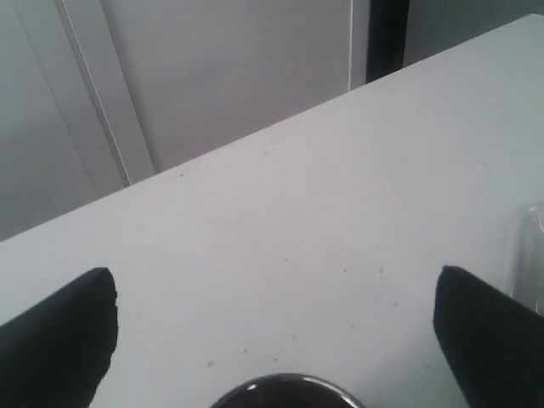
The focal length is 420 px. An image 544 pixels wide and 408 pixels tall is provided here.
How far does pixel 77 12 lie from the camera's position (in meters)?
0.65

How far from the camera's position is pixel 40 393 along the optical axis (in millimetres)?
83

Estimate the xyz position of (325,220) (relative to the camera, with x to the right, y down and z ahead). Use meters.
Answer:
(0.042, 0.027, 0.315)

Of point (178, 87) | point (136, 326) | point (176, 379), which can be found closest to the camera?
point (176, 379)

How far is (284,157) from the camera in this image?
0.39 m

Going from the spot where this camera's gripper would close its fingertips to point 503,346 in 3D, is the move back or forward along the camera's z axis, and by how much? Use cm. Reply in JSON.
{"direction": "back", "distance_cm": 3.1}

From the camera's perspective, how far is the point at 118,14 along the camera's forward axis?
68.6 cm

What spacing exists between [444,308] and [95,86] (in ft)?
2.37

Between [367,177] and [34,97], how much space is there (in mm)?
574

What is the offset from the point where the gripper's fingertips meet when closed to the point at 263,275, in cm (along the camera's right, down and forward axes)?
(-0.7, 2.9, 16.0)

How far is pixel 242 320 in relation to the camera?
0.26 metres

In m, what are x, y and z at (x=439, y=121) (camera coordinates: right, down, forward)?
(0.162, -0.061, 0.405)

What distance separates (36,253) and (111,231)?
2.21 inches

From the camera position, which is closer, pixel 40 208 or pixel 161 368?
pixel 161 368

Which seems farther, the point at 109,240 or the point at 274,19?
the point at 274,19

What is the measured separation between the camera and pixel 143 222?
336 millimetres

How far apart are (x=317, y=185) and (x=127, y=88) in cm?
52.8

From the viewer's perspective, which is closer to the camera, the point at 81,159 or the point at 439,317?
the point at 439,317

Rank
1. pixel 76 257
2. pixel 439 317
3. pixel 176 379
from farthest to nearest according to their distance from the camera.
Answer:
1. pixel 76 257
2. pixel 176 379
3. pixel 439 317

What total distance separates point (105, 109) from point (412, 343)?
66.9 cm

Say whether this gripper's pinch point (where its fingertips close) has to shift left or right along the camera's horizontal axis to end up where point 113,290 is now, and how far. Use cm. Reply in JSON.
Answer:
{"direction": "left", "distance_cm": 4.6}

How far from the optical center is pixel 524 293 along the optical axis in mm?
248

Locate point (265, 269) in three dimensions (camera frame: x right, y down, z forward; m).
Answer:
(-0.003, 0.058, 0.283)

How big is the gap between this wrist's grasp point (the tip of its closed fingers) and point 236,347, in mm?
138

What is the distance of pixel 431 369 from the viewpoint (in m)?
0.22

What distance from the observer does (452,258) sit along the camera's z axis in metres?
0.28

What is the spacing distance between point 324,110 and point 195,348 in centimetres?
28.3
